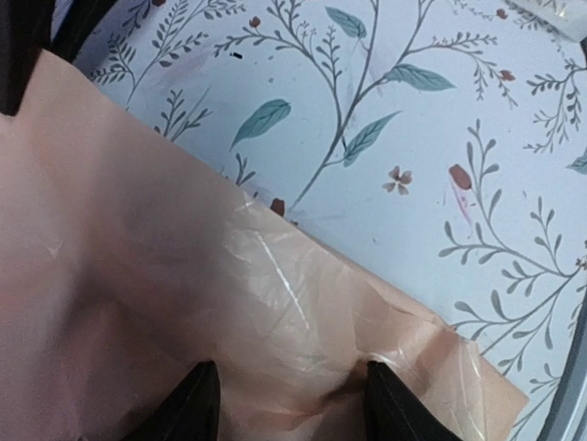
Could you estimate how far point (x=195, y=277) is from the camera? Use centimeters. -> 9.0 cm
Could you estimate how far point (x=480, y=13) is from the camera? Use centimeters. -> 11.9 cm
Could you estimate how far point (x=54, y=338) is from the camera? Use centimeters. -> 8.1 cm
Could you estimate how far point (x=543, y=212) is from the camera? Use centimeters. -> 10.5 cm
Could you estimate how far point (x=340, y=234) is from the camera? Use centimeters. -> 10.9 cm
Could you estimate how far point (x=342, y=204) is from the camera? Use centimeters. -> 11.0 cm
